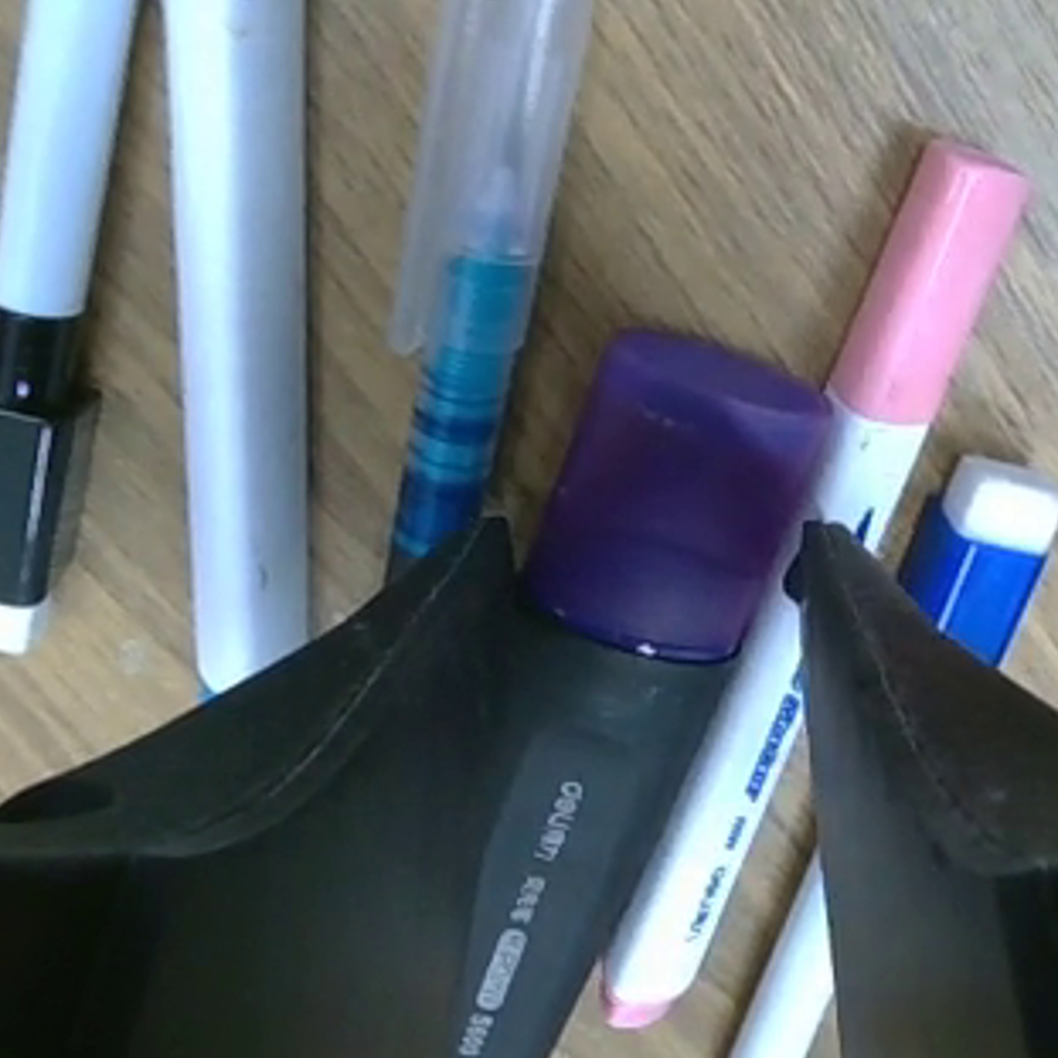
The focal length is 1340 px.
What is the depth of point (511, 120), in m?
0.14
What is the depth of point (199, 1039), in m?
0.06
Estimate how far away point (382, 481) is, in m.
0.16
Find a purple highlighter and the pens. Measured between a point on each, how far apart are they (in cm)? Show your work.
Purple highlighter: at (692, 515), depth ≈ 14.4 cm
Pens: at (243, 304), depth ≈ 13.8 cm
Difference across the image ≈ 5.2 cm
Depth difference = 14.4 − 13.8 = 0.6 cm
Total distance = √(difference across the image² + depth difference²) = √(5.2² + 0.6²) = 5.2 cm
